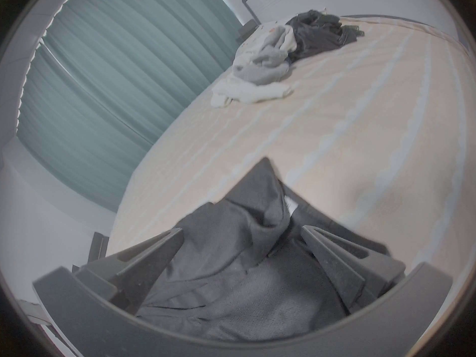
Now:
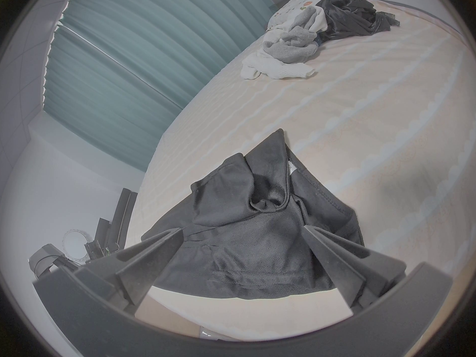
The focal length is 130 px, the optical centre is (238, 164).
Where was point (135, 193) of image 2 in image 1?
[107, 238]
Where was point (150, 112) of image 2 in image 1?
[120, 148]
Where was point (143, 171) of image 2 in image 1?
[114, 212]
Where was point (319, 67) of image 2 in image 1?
[295, 85]
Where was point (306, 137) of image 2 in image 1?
[300, 162]
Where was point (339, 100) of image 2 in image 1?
[327, 114]
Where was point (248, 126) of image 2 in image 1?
[223, 157]
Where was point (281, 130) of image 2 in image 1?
[266, 158]
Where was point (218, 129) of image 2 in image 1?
[190, 164]
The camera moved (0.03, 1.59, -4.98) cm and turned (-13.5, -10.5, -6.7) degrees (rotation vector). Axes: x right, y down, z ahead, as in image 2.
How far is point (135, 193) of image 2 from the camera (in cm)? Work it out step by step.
In image 1: (107, 238)
Lens distortion: too large to triangulate
Depth by eye ≈ 191.3 cm
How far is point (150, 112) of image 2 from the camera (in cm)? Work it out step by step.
In image 1: (120, 148)
Lens distortion: too large to triangulate
Depth by eye ≈ 145.3 cm
